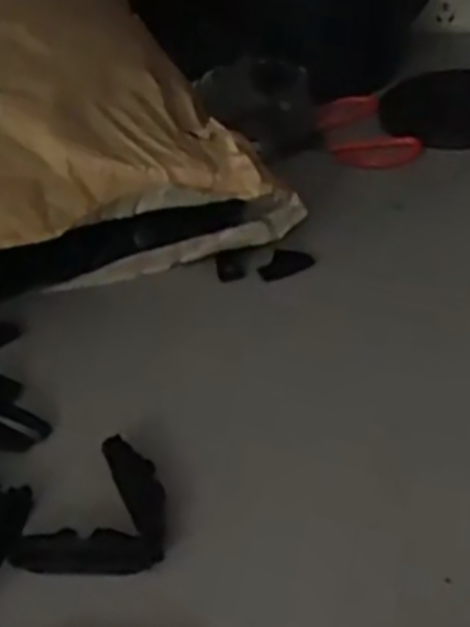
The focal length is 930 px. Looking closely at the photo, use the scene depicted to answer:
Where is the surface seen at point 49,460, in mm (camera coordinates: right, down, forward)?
(-109, 86, 552)

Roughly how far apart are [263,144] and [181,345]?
289mm

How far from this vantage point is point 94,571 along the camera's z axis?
486 millimetres

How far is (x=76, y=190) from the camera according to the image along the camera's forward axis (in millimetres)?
673

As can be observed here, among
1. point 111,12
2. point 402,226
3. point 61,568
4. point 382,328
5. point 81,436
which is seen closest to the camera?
point 61,568

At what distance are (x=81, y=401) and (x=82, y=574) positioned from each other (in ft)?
0.479

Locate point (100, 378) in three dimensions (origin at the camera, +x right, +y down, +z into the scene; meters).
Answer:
(-0.091, 0.044, 0.630)

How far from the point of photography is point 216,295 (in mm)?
682

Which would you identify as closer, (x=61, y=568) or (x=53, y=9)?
(x=61, y=568)

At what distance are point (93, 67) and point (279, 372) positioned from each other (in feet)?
0.974

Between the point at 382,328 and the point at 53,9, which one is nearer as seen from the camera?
the point at 382,328

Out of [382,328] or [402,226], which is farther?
[402,226]

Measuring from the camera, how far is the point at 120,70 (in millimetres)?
740

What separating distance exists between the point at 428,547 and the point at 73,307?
1.054 ft

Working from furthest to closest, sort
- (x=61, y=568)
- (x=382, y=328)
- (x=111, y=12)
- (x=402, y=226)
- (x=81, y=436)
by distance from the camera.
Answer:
(x=111, y=12)
(x=402, y=226)
(x=382, y=328)
(x=81, y=436)
(x=61, y=568)

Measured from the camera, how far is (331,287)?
2.192ft

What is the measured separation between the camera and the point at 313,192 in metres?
0.779

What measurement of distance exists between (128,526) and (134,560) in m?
0.020

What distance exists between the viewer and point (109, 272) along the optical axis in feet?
2.323

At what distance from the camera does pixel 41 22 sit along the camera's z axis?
2.487ft

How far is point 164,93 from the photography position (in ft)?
2.469

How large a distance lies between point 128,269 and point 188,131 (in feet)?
0.406

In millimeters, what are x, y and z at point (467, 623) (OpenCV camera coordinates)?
(106, 140, 442)
